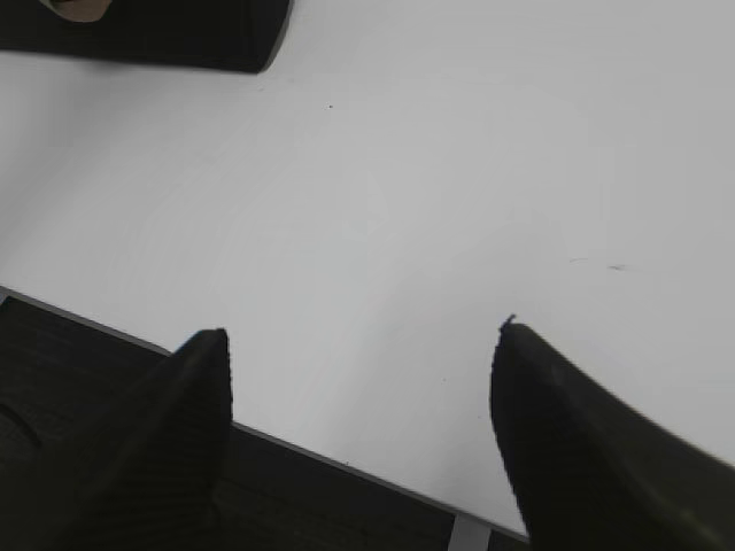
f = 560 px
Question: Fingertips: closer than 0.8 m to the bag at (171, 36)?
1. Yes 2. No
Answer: 1

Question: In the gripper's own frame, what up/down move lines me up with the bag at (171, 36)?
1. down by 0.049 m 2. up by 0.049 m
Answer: 2

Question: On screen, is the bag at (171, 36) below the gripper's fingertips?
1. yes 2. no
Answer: 2

